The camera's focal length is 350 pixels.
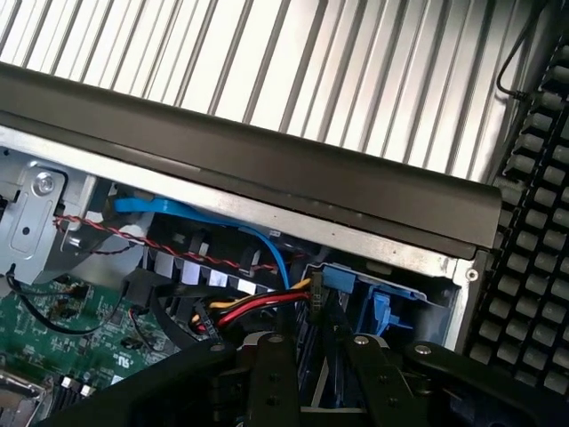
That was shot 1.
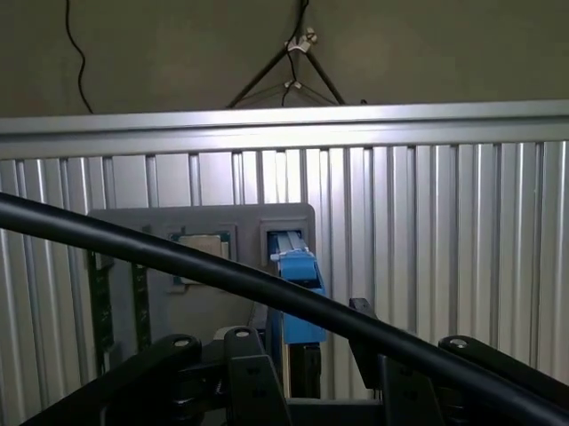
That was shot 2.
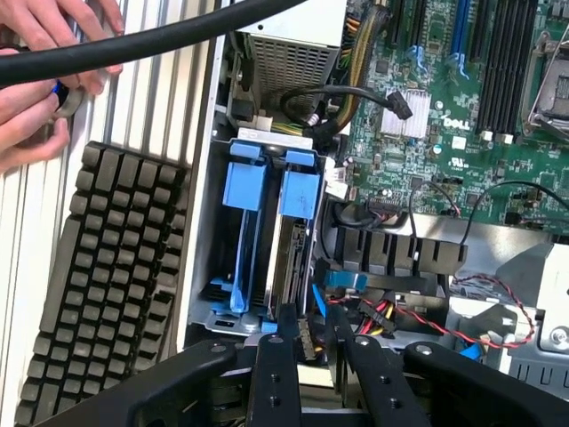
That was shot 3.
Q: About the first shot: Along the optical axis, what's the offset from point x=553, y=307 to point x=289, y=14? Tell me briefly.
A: The gap is 0.105 m.
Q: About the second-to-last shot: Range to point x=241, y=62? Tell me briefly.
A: 1.134 m, roughly.
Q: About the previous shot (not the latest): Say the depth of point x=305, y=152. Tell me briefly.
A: Its depth is about 0.321 m.
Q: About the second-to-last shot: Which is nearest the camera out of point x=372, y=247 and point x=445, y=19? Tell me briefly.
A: Point x=372, y=247 is closer.
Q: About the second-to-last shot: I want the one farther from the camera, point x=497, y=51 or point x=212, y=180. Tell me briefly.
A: Point x=497, y=51 is the more distant one.
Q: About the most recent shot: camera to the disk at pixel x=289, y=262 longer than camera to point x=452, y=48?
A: No
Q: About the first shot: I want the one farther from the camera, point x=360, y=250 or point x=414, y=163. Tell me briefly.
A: Point x=414, y=163 is the more distant one.
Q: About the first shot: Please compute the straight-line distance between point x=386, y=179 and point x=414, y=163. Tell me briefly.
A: Around 0.193 m.
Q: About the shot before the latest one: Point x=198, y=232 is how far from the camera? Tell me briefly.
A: Around 0.309 m.
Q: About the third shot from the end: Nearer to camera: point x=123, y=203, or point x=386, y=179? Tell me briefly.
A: Point x=386, y=179 is nearer the lens.
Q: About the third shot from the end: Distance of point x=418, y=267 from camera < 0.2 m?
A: Yes
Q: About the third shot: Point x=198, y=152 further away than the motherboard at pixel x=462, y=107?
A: No
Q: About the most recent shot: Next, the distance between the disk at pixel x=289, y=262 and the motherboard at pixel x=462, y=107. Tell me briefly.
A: The distance is about 0.258 m.
